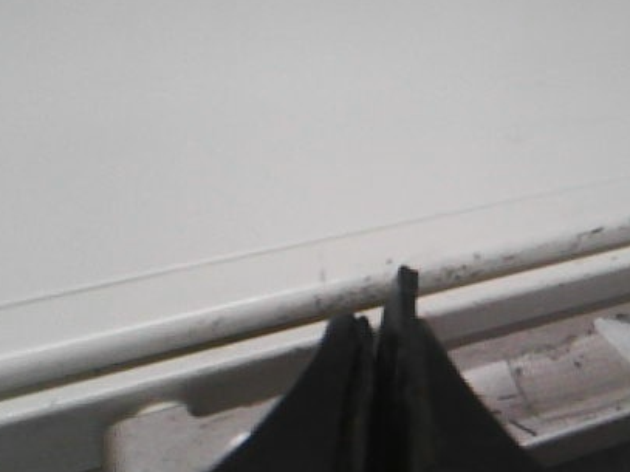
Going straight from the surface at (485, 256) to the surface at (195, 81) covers 9.1 centimetres.
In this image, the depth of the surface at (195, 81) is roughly 19.5 centimetres.
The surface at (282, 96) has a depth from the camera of 18.9 centimetres.
